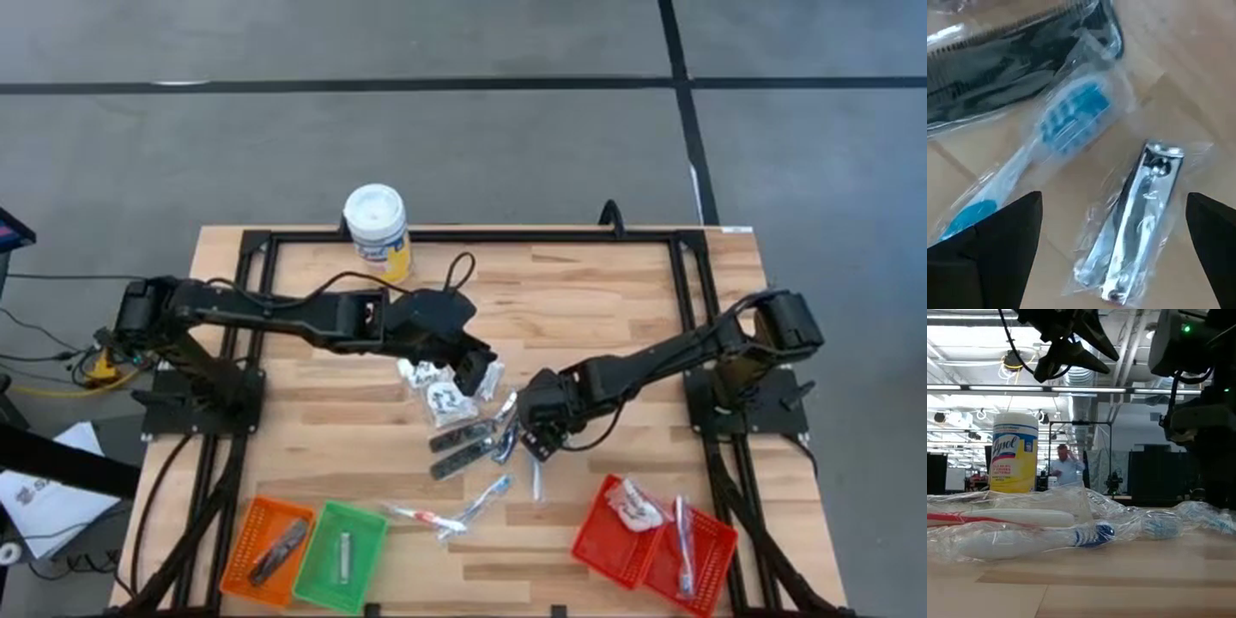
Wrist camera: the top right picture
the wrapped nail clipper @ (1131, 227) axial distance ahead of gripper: 0.8 centimetres
